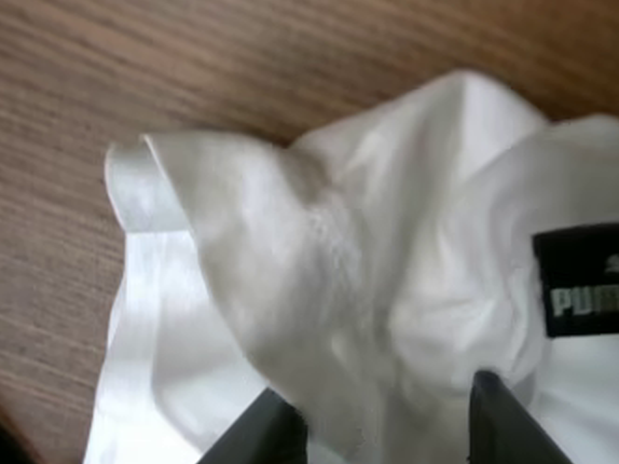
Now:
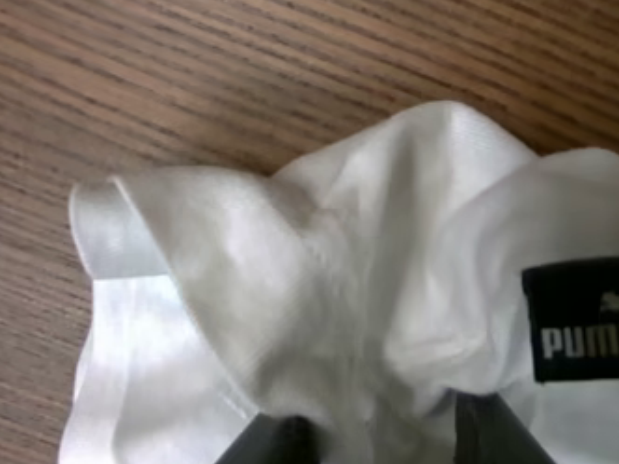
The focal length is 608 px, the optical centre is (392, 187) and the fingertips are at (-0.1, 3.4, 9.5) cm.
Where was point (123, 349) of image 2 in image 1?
[155, 297]
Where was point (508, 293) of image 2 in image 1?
[519, 256]
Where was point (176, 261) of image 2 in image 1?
[197, 224]
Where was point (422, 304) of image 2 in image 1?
[437, 267]
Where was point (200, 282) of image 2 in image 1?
[216, 245]
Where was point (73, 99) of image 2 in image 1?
[105, 59]
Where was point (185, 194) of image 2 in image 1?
[209, 160]
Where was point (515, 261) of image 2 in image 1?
[526, 227]
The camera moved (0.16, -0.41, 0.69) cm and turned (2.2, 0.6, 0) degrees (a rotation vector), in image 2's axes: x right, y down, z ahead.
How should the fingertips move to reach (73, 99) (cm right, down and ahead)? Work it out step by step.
Same point in image 1: (105, 59)
Lens distortion: small
With the camera's turn undone = (105, 59) rotated by (-2.2, -0.6, 0) degrees = (99, 83)
Disparity in x = 99 - 73 = 26 px
Pixels from centre = 99 - 392 = -293 px
Depth = (focal length * move right - pixels from centre * move ahead) / disparity = (608 * 0.16 - (-293) * 0.69) / 26 = (97.28 - (-202.17)) / 26 = 299.45 / 26 = 11.5 cm
Right of the camera = (x - centre x) * depth / focal length = (73 - 392) * 11.5 / 608 = -6.0 cm
Down from the camera = (y - centre y) * depth / focal length = (99 - 187) * 11.5 / 608 = -1.7 cm
Offset = (right, down, depth) - fingertips = (-6.0, -1.7, 11.5) - (-0.1, 3.4, 9.5) = (-5.9, -5.1, 2.0) cm
Would the fingertips close on that exact spot? no
